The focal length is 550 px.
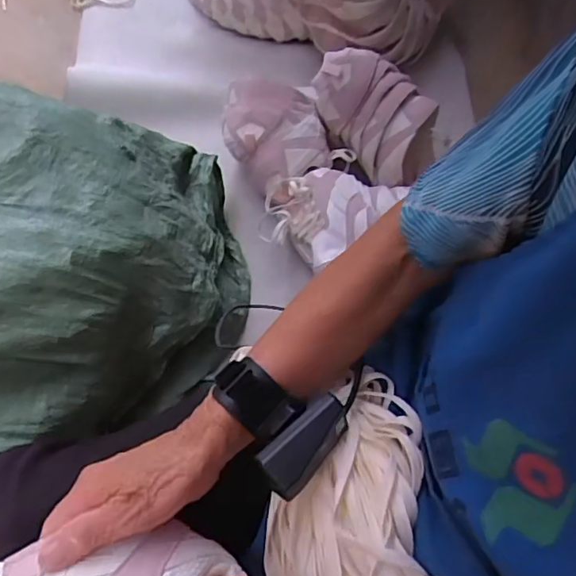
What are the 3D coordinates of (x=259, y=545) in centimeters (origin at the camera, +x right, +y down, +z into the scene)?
(-2.2, 19.9, 43.4)

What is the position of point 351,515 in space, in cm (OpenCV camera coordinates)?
(4.3, 15.1, 37.2)

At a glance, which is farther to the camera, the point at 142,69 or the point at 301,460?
the point at 142,69

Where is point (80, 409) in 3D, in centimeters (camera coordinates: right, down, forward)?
(-23.9, 14.0, 64.4)

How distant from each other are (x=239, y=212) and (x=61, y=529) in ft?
2.558

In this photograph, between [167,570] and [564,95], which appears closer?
[564,95]

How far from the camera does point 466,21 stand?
1.146 metres

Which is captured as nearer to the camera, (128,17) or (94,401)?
(94,401)

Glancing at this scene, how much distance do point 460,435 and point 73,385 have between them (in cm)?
46.1

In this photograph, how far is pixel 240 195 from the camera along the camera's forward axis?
105.2 centimetres

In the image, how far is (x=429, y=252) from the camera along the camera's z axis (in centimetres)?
37.7

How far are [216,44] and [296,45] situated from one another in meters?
0.172

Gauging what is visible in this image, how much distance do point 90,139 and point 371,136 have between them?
1.444ft

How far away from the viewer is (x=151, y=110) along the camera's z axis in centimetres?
113.0

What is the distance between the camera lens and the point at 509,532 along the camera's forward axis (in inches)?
11.98

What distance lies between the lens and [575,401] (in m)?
0.271

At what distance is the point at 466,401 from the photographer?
0.332 metres

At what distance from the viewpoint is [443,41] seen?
3.712 feet

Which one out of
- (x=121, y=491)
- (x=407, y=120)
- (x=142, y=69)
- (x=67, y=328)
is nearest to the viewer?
(x=121, y=491)

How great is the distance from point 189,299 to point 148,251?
0.086 meters

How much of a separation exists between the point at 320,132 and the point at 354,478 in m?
0.647

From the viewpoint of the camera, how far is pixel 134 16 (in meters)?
1.185

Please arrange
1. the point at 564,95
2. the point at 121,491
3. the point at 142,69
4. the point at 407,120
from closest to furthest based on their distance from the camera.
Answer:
the point at 564,95 < the point at 121,491 < the point at 407,120 < the point at 142,69
